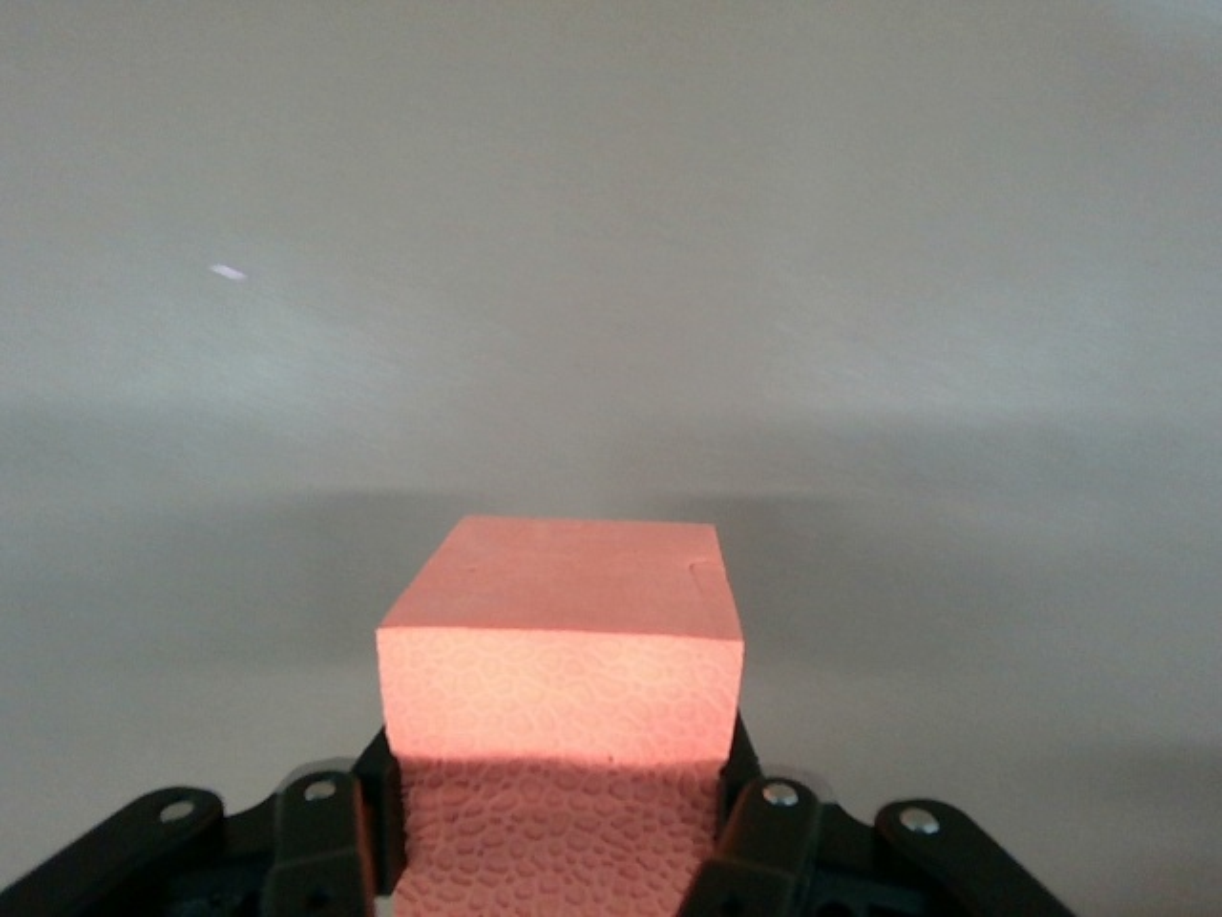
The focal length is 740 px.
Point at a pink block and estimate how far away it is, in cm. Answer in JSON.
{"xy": [562, 658], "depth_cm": 11.9}
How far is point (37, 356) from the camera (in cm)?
30.2
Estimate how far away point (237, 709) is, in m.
0.319
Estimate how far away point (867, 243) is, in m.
0.315
